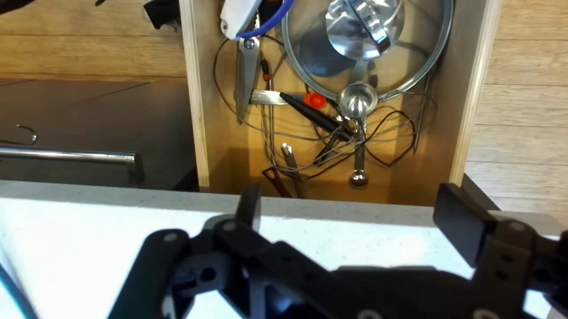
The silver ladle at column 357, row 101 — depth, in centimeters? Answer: 36.6 centimeters
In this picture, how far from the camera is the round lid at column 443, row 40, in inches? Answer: 13.5 inches
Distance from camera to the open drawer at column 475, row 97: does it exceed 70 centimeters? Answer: nope
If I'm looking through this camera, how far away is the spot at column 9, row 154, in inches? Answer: 13.9 inches
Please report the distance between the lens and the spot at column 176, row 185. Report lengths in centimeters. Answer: 35.8 centimeters
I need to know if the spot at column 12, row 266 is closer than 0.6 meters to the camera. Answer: yep
